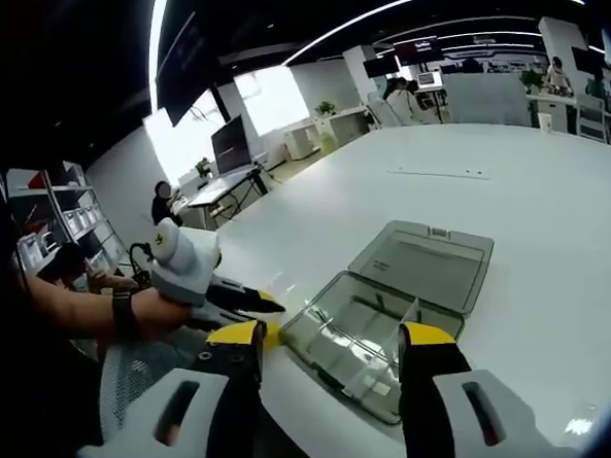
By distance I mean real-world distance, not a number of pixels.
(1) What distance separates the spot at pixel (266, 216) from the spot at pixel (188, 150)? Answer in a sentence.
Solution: From the spot at pixel (266, 216) to the spot at pixel (188, 150) it is 3947 mm.
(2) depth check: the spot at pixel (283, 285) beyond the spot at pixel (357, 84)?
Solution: Nope
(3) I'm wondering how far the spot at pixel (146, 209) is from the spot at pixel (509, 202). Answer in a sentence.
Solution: Taking depth into account, the spot at pixel (509, 202) and the spot at pixel (146, 209) are 4661 mm apart.
